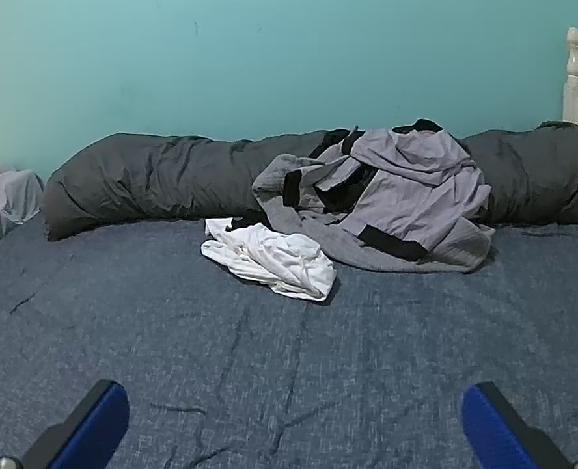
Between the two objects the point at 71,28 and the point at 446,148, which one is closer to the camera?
the point at 446,148

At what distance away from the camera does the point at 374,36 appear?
1171mm

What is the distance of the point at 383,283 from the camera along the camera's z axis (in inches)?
31.25

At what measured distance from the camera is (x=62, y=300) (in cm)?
80.8

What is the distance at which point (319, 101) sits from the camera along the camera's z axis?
129.2 cm

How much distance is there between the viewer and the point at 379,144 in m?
0.981

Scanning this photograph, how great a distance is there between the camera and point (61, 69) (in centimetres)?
135.0

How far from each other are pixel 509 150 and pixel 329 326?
2.379 ft

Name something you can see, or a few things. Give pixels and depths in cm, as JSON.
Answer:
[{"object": "dark grey rolled duvet", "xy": [167, 179], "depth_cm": 112.3}, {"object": "crumpled white garment", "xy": [275, 257], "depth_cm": 79.5}]

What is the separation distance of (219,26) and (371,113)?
600 mm

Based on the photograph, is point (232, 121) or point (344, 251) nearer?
point (344, 251)

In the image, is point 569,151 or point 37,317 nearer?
point 37,317

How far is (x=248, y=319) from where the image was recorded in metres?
0.724

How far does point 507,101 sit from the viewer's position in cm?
116.6

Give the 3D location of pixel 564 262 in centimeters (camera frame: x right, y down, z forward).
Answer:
(64.5, 5.1, 77.3)

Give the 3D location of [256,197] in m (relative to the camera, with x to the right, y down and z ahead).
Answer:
(-0.084, -0.098, 1.046)

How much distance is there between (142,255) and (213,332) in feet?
1.259

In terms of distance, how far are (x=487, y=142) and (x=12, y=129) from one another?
6.263ft
